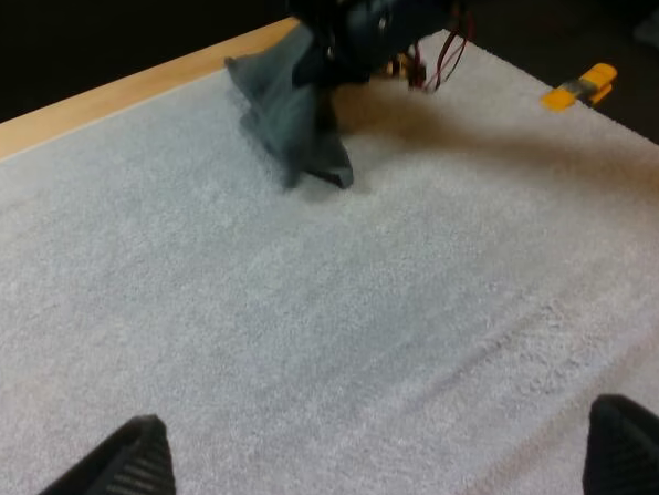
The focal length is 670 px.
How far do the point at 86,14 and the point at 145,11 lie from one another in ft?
0.212

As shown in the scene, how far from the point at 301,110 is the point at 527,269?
0.234m

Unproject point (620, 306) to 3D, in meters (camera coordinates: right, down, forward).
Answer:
(0.224, 0.045, 0.515)

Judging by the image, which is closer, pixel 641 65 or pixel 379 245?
pixel 379 245

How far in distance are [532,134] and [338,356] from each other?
0.328 metres

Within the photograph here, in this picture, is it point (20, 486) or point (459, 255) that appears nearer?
point (20, 486)

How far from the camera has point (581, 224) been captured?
576 millimetres

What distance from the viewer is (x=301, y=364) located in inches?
18.28

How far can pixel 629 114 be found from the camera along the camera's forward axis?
2.273ft

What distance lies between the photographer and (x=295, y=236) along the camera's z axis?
0.546 metres

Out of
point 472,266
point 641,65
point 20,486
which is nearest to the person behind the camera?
point 20,486

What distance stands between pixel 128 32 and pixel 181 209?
1.114ft

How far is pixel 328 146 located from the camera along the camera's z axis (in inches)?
23.97

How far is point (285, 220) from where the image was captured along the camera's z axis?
556mm

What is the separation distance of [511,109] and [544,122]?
3.6 cm

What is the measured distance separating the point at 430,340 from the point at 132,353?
8.11 inches

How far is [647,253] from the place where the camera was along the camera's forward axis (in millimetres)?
555

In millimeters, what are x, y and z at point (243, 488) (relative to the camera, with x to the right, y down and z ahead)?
(-50, 141, 397)

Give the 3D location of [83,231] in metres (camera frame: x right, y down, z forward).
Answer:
(-0.192, -0.012, 0.536)

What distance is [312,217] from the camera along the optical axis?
0.562 metres

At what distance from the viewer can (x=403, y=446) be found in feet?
1.400

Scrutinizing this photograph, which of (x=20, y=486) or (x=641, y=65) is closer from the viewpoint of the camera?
(x=20, y=486)

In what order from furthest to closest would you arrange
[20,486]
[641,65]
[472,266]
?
1. [641,65]
2. [472,266]
3. [20,486]
